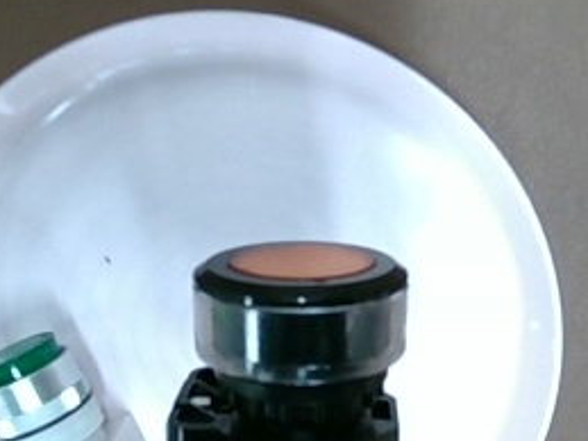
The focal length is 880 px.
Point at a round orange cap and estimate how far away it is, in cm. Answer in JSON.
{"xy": [300, 269], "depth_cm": 14.5}
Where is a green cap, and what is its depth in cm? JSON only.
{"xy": [19, 360], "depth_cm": 23.3}
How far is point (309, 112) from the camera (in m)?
0.239
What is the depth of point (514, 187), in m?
0.236
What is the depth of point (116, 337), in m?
0.255
